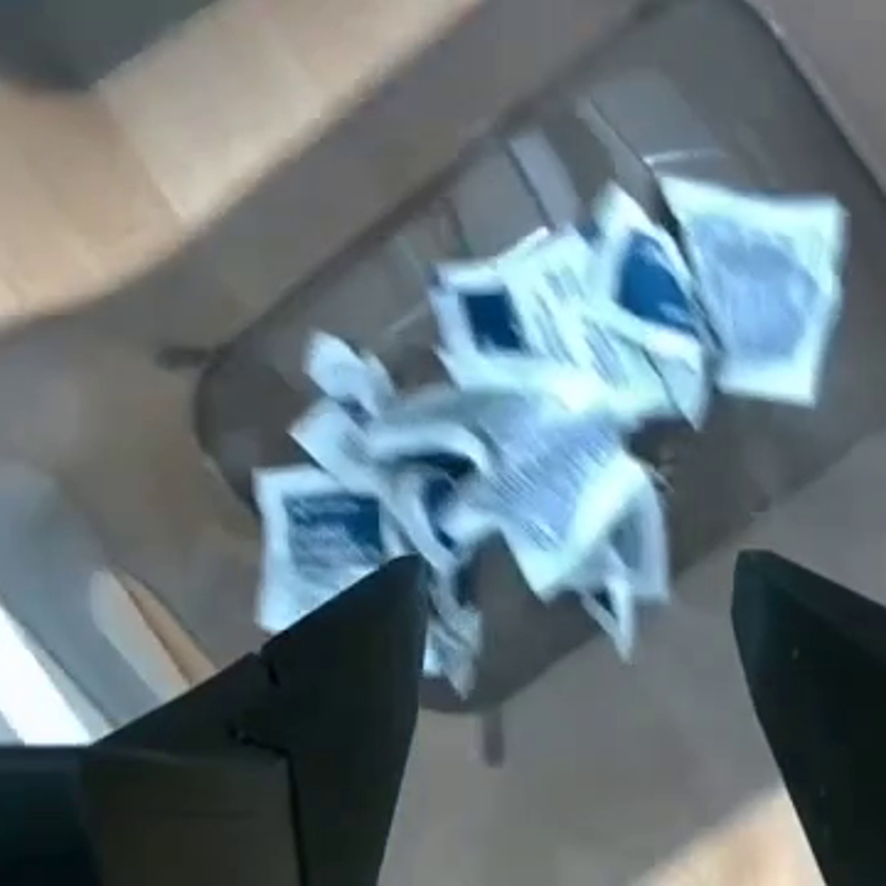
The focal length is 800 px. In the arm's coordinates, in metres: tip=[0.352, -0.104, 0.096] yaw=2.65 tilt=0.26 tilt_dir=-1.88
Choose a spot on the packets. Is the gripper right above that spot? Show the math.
Packets: pixel (547, 417)
Going straight down, the gripper lands at: (560, 495)
Error right in the image ≈ -0.003 m
Error up in the image ≈ 0.018 m
Image right, in the arm's axes = (cos(yaw), sin(yaw)) = (cos(2.65), sin(2.65)) = (-0.882, 0.472)
Image up, in the arm's axes = (-sin(yaw), cos(yaw)) = (-0.472, -0.882)
Move = error right · image right + error up · image up = -0.003 · (-0.882, 0.472) + 0.018 · (-0.472, -0.882) = (-0.006, -0.017) m
New position = tip + move = (0.352, -0.104) + (-0.006, -0.017) = (0.346, -0.121) m
Distance to move = √((-0.006)² + (-0.017)²) = 0.018 m
Lined up (within 0.02 m)? 0.018 < 0.02, so yes
